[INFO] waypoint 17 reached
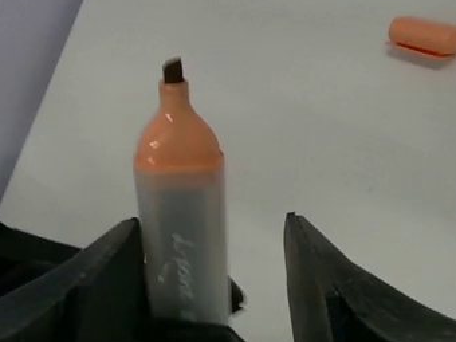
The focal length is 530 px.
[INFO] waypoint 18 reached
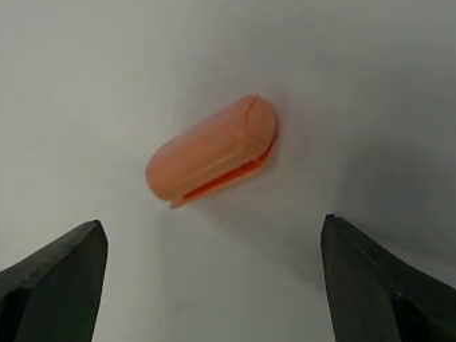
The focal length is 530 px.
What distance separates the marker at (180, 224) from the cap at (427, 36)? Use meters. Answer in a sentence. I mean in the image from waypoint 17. From the marker at (180, 224) to the cap at (427, 36) it is 0.222 meters.
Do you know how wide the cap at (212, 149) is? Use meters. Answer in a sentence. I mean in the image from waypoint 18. The cap at (212, 149) is approximately 0.022 meters in width.
